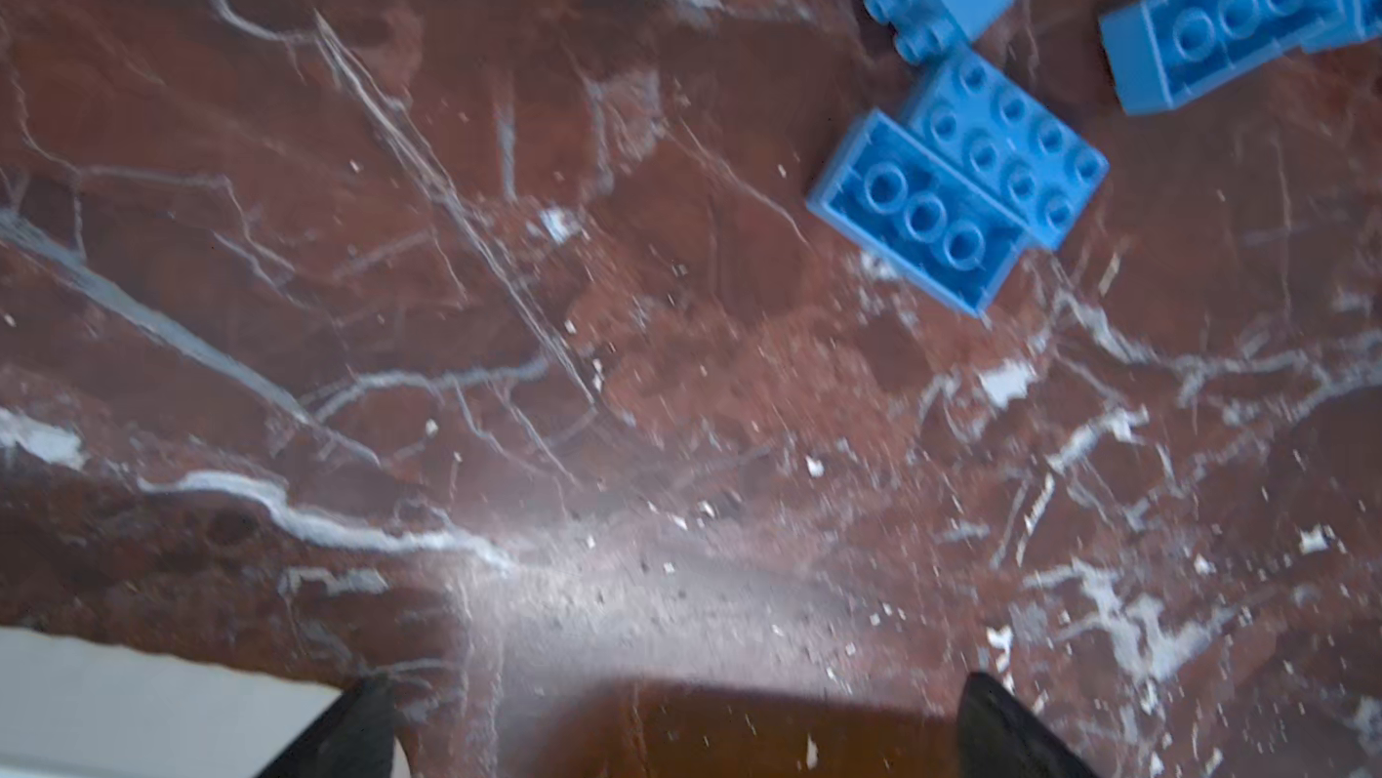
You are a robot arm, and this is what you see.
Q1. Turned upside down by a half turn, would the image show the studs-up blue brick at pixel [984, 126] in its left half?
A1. yes

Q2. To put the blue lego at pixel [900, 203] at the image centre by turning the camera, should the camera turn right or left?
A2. right

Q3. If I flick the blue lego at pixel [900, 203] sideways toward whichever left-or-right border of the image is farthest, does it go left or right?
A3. left

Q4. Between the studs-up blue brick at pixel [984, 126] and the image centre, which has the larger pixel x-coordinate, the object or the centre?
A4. the object

